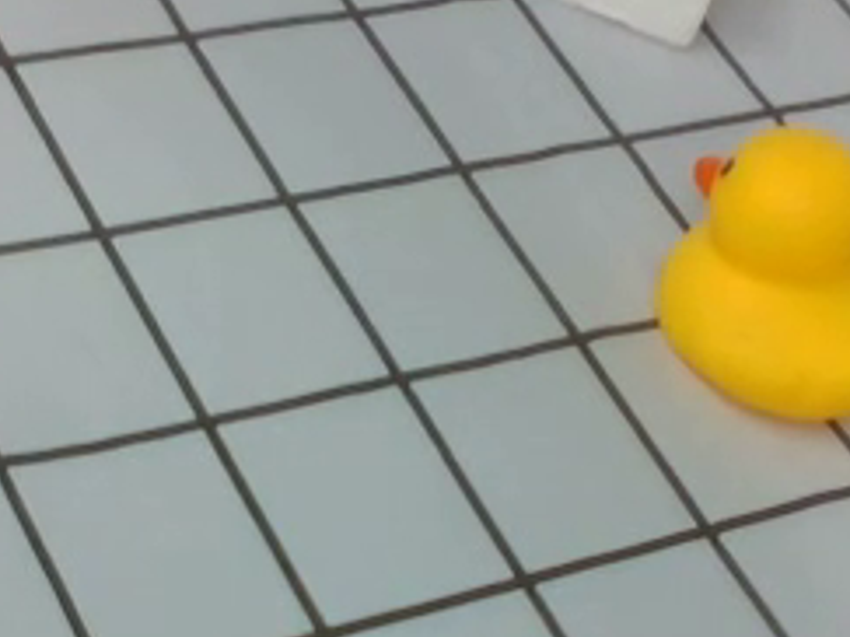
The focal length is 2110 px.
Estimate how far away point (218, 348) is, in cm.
38.5
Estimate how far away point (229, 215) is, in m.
0.41
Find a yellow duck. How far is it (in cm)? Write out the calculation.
Pixel: (778, 299)
Endpoints: (729, 161), (829, 418)
Span in pixels = sqrt((829 - 729)^2 + (418 - 161)^2) = 276 px
Real span ≈ 5.2 cm
Depth = focal length * real span / span in pixels = 2110 * 5.2 / 276 = 39.8 cm
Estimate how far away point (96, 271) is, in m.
0.39
